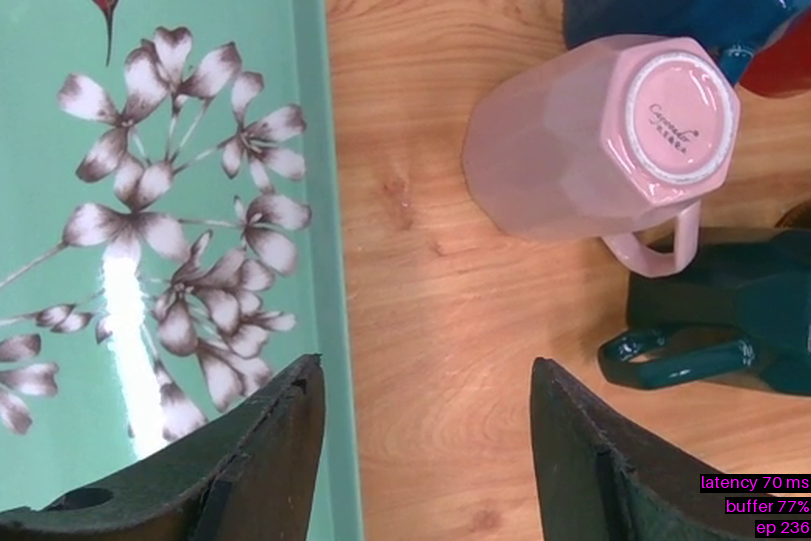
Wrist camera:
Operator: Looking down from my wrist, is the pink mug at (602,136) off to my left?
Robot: No.
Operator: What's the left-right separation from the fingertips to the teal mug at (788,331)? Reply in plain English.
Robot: For the teal mug at (788,331): 14.8 cm right.
